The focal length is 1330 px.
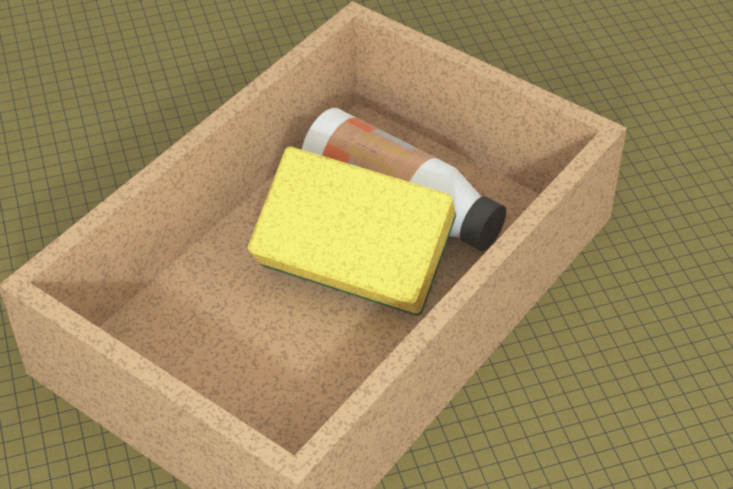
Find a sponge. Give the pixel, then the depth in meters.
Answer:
(353, 230), 0.745 meters

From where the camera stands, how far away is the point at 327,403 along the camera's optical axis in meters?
0.72

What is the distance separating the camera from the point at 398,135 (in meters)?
0.87

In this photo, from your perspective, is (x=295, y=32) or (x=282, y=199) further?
(x=295, y=32)

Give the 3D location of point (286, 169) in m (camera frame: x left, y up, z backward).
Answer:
(0.046, 0.043, -0.760)

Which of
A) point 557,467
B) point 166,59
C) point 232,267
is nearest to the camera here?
point 557,467

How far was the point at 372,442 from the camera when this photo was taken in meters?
0.66

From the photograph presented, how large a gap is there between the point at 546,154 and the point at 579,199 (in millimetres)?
61

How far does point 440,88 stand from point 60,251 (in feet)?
0.86

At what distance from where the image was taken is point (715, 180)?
0.84m

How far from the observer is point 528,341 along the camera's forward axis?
756 mm

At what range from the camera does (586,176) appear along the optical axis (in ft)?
2.45

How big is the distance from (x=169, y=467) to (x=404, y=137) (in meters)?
0.29

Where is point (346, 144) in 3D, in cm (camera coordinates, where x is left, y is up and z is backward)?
(1.2, 6.1, -80.4)

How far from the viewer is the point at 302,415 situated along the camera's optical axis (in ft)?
2.36

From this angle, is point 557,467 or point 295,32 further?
point 295,32

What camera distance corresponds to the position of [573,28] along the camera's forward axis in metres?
0.95

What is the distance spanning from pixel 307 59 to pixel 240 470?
0.28m
